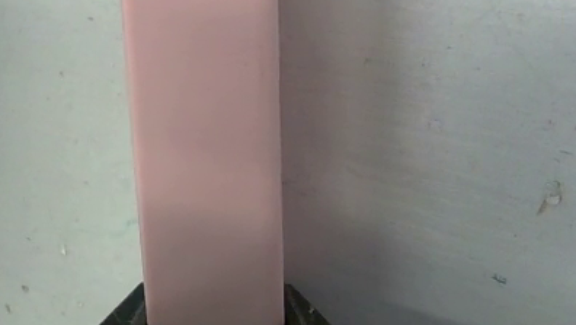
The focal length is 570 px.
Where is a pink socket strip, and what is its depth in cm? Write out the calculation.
Position in the image: (197, 89)
Edge pixels: (139, 221), (280, 218)
Size in the image = √((280 − 139)² + (221 − 218)²) = 141 px
True size ≈ 2.6 cm
Distance from the camera = focal length × true size ÷ size in the image = 570 × 2.6 ÷ 141 = 10.5 cm
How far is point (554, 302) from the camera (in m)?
0.117
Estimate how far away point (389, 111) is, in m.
0.125
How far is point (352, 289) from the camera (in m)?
0.140
